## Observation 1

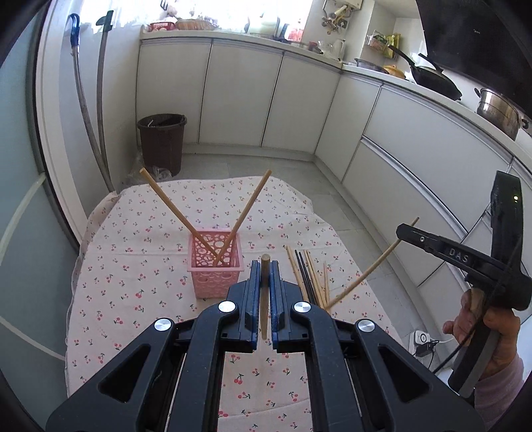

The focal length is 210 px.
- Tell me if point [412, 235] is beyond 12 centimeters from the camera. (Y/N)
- Y.
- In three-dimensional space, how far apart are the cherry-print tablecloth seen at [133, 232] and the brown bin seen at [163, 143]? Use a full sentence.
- The 3D distance between the cherry-print tablecloth seen at [133, 232] and the brown bin seen at [163, 143] comes to 62.0 centimeters.
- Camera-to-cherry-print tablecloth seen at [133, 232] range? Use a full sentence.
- The cherry-print tablecloth seen at [133, 232] sits 38.0 centimeters from the camera.
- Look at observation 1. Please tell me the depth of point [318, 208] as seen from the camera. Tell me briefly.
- Point [318, 208] is at a depth of 106.5 centimeters.
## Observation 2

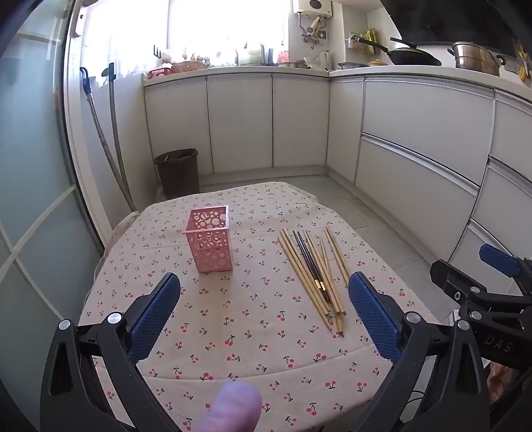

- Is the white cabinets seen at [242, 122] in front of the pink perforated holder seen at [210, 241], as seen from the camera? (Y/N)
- N.
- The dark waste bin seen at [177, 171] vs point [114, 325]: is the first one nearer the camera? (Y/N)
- N.
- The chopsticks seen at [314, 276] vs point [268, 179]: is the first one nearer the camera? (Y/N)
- Y.
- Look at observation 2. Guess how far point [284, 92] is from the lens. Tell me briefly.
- The camera depth at point [284, 92] is 115.3 centimeters.
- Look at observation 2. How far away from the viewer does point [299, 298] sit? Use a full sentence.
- From where the picture was taken, point [299, 298] is about 32.0 centimeters away.
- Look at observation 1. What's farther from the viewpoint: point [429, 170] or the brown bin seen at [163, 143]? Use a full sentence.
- Between point [429, 170] and the brown bin seen at [163, 143], the one lying at greater depth is the brown bin seen at [163, 143].
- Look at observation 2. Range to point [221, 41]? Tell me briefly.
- Measured from the camera, point [221, 41] is 133.0 centimeters away.
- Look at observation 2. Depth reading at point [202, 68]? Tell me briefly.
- The camera depth at point [202, 68] is 107.4 centimeters.
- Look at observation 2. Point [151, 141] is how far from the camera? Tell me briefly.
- The z-distance from the camera to point [151, 141] is 112.8 centimeters.
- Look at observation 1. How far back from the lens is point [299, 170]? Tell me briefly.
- From the lens, point [299, 170] is about 136.1 centimeters away.
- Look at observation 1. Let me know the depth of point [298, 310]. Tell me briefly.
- Point [298, 310] sits 7.3 centimeters from the camera.
